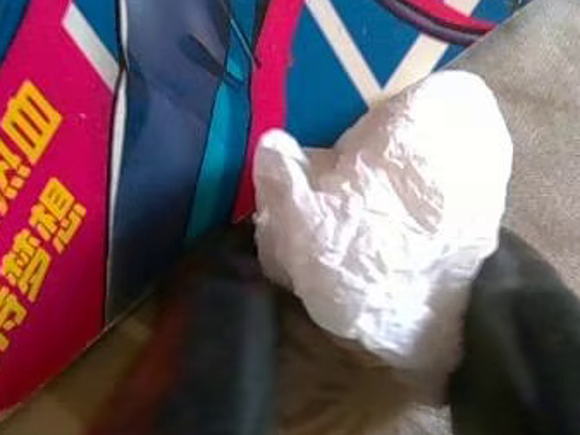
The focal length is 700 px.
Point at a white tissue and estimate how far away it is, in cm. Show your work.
Pixel: (377, 226)
Opposite edges: (255, 164), (497, 244)
Span in the image = √((497 − 255)² + (244 − 164)²) = 255 px
True span ≈ 3.1 cm
Distance from the camera = focal length × true span / span in the image = 700 × 3.1 / 255 = 8.5 cm
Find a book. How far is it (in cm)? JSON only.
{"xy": [33, 91], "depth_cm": 7.6}
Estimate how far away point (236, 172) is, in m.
0.088
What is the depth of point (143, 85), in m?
0.082
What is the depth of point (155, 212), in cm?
8.6
